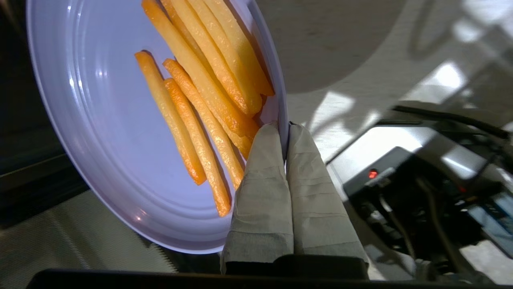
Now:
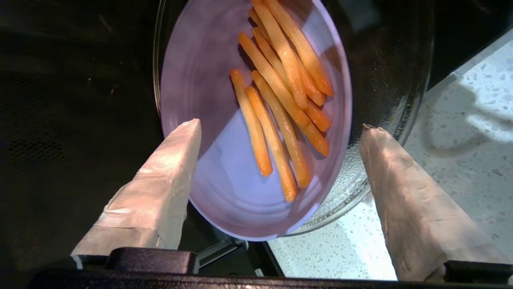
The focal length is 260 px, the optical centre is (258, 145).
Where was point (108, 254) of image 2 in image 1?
on the gripper
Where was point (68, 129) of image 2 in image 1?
out of view
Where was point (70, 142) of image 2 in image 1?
out of view
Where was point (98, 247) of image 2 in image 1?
on the gripper
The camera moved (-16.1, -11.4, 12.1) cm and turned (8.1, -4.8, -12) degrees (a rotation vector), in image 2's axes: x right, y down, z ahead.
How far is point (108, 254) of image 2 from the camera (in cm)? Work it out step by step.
In image 1: it moves with the camera, so can't triangulate
Depth ≈ 6.4 cm
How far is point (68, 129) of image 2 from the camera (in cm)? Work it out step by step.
In image 1: out of view, so can't triangulate
Depth ≈ 28.0 cm
